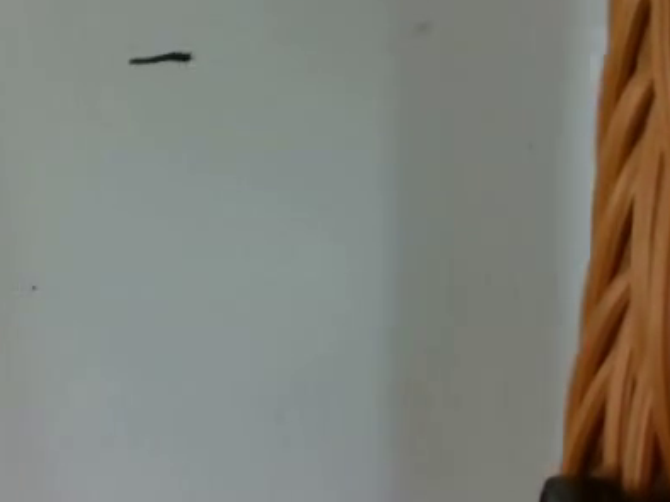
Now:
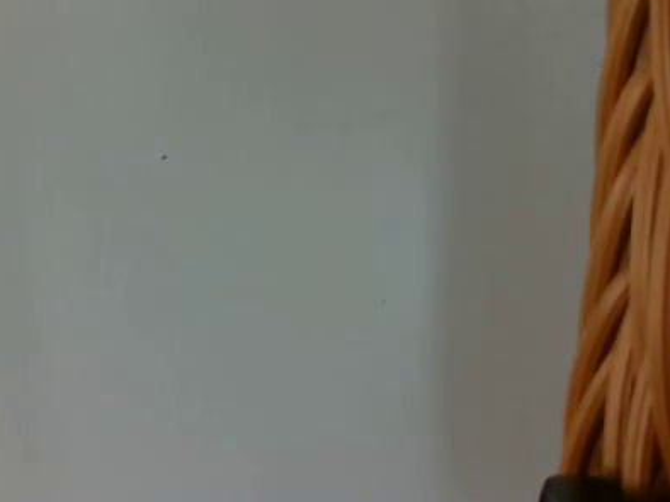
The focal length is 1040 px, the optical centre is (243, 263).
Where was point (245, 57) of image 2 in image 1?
[120, 174]
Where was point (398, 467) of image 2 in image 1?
out of view
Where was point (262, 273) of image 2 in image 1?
[149, 399]
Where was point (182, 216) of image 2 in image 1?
[58, 348]
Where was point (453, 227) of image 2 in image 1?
[350, 334]
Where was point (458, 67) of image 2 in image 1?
[346, 171]
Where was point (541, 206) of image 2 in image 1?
[439, 307]
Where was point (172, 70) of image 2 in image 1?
[39, 193]
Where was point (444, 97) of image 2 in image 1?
[334, 203]
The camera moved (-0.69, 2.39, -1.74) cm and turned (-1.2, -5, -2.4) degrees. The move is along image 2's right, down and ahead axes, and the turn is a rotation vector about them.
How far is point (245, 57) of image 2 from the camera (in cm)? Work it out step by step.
Same point in image 1: (120, 174)
Lens distortion: small
Corrected for the turn = (120, 174) rotated by (1.2, 5, 2.4) degrees = (215, 149)
Disparity in y = 149 - 57 = 92 px
Pixels from centre = 149 - 263 = -114 px
Depth = (focal length × move down - pixels from centre × move ahead) / disparity = (1040 × 2.39 - (-114) × (-1.74)) / 92 = (2485.6 - 198.36) / 92 = 2287.24 / 92 = 24.9 cm
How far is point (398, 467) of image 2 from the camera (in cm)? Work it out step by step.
Same point in image 1: out of view, so can't triangulate
Depth ≈ 29.4 cm
